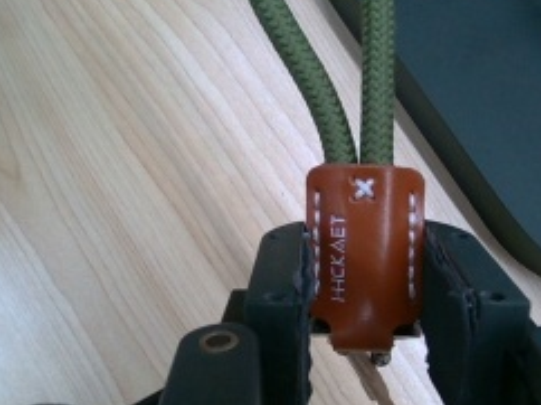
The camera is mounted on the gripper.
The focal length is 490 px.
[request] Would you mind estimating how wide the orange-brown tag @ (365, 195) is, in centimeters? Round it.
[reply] roughly 2 centimeters
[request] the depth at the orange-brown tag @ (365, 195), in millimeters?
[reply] Maybe 93 millimeters.
